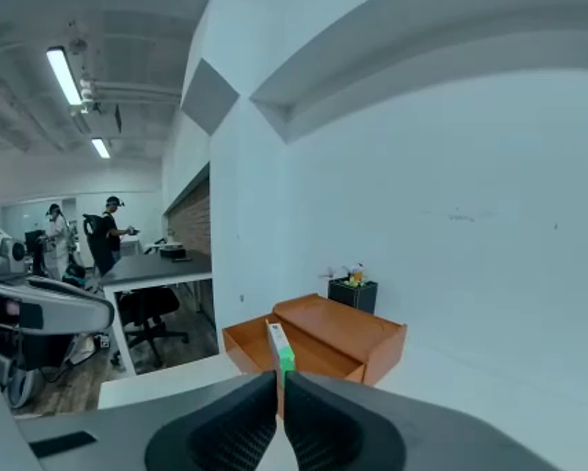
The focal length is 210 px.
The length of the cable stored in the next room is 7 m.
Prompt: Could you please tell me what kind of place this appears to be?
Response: An indoor office or lab-like workspace

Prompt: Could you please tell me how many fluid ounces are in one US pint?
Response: 16 US fluid ounces

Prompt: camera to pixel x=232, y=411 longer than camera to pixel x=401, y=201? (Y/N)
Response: N

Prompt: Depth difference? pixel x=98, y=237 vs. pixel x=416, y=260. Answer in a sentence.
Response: Measured from the camera, pixel x=98, y=237 sits behind pixel x=416, y=260 by 77.9 centimetres.

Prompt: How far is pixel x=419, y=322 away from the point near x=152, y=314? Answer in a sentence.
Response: The straight-line distance between pixel x=419, y=322 and the point near x=152, y=314 is 169.6 centimetres.

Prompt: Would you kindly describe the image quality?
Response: Slightly soft, with wide-angle distortion

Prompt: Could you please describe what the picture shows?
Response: A gripper's dark fingers are near a small white and green object at an open orange-brown box by a white wall, with people and a desk in the room behind.

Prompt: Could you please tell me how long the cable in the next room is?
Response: The cable in the next room is 7 m long.

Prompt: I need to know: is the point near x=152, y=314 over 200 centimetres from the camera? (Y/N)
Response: N

